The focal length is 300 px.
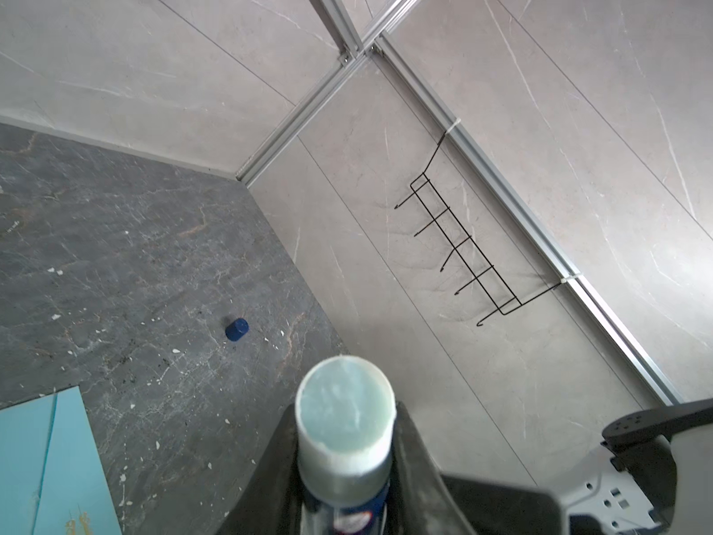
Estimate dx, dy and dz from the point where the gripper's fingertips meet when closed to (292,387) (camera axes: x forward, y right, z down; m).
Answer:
(0.411, -0.104, 0.141)

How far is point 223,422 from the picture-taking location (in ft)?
1.234

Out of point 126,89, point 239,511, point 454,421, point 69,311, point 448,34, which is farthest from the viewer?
point 454,421

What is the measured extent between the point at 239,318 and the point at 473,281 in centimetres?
49.6

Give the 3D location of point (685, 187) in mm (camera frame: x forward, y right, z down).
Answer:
(548, 589, -134)

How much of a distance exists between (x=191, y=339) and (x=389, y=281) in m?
0.459

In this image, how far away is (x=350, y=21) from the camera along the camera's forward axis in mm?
593

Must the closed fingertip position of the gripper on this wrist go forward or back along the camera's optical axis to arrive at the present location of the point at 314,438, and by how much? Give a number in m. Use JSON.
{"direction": "back", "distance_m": 0.030}

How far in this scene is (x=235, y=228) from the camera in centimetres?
63.2

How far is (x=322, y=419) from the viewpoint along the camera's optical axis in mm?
68

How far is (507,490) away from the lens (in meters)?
0.121

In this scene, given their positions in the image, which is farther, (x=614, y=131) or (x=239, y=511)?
(x=614, y=131)

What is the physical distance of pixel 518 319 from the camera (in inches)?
25.87

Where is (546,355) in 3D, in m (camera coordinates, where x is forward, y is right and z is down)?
(0.648, 0.396, 0.170)

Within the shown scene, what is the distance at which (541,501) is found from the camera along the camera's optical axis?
11.9cm

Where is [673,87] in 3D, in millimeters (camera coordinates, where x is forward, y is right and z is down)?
(537, 566, -301)

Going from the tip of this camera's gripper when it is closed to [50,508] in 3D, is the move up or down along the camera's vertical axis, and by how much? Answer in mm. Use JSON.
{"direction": "down", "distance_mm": 124}

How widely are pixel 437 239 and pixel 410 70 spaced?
0.357 meters

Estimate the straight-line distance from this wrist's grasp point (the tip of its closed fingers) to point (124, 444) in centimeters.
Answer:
30.8

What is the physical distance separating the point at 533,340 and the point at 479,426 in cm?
22.3

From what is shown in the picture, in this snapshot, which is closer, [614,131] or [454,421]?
[614,131]

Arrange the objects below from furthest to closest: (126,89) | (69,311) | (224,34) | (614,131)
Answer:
1. (614,131)
2. (224,34)
3. (126,89)
4. (69,311)

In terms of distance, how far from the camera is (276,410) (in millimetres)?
453

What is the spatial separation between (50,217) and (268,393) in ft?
1.136

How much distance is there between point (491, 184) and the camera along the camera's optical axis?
2.042 feet

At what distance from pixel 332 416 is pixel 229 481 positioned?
1.194 ft

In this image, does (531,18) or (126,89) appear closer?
(126,89)
